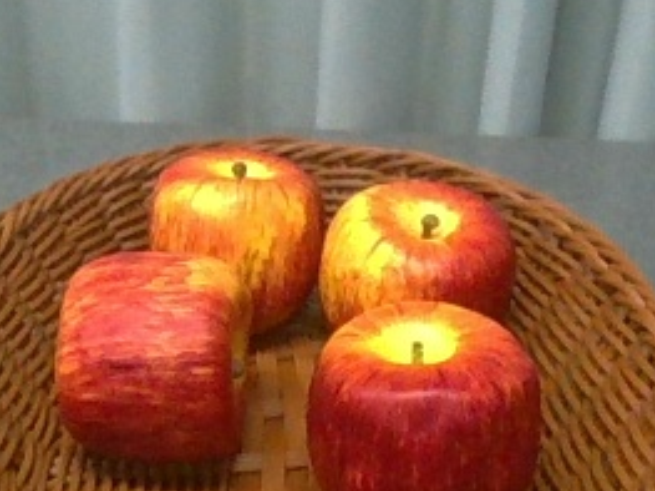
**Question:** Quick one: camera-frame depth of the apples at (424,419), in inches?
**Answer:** 10.2 in

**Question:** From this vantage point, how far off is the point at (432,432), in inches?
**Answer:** 10.2 in

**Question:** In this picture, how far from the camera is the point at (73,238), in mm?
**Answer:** 395 mm

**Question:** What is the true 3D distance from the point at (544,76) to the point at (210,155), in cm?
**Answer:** 35.0 cm

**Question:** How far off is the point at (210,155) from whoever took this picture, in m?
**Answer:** 0.394 m

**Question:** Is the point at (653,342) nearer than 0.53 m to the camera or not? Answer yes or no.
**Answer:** yes

